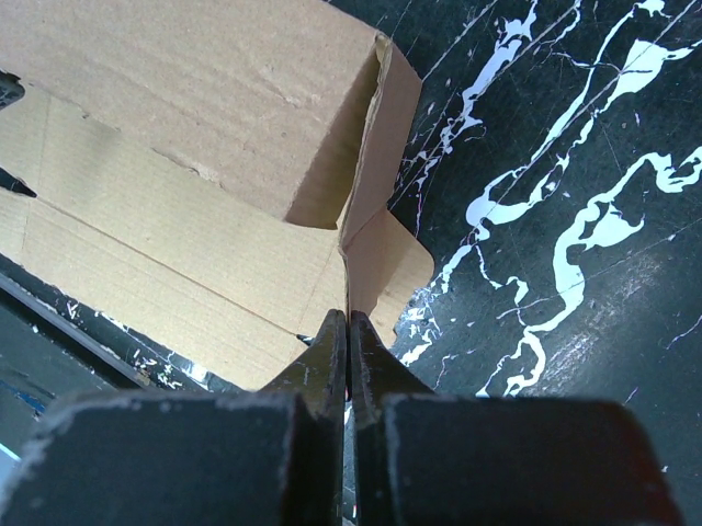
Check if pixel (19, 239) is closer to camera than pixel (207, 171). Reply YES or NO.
NO

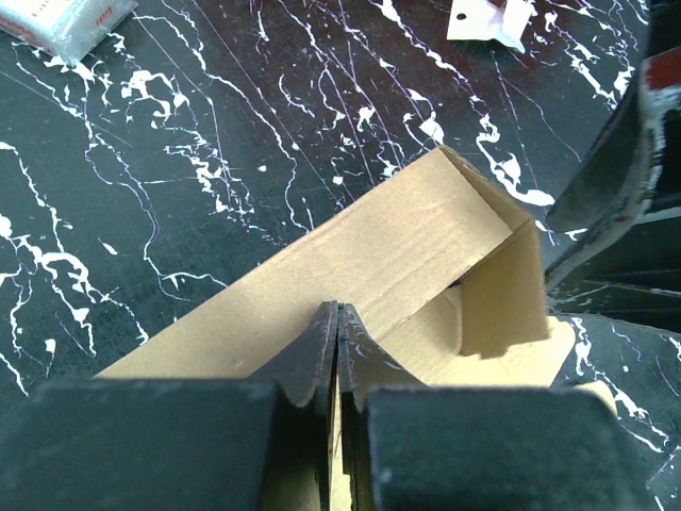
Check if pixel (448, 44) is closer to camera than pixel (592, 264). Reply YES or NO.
NO

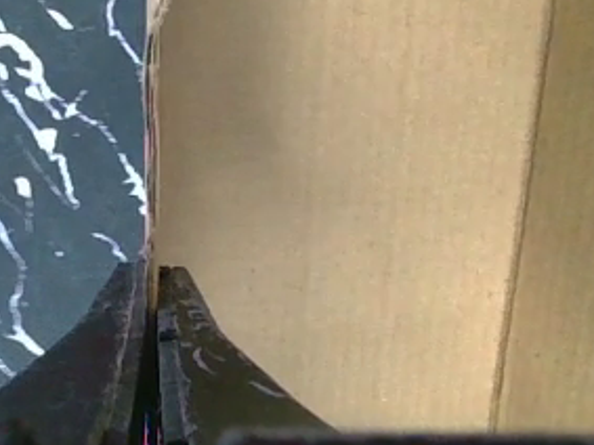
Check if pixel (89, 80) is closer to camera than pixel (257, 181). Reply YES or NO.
NO

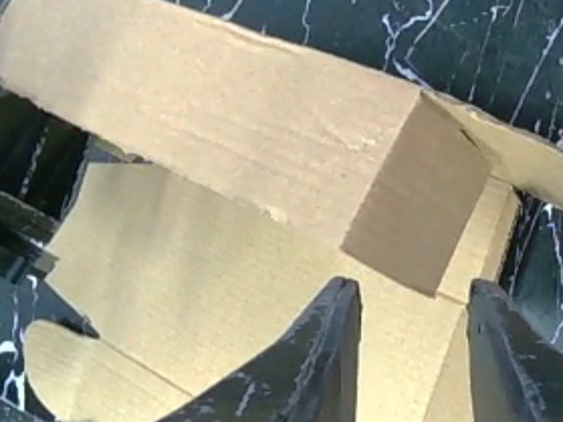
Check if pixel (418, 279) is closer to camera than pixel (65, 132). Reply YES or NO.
YES

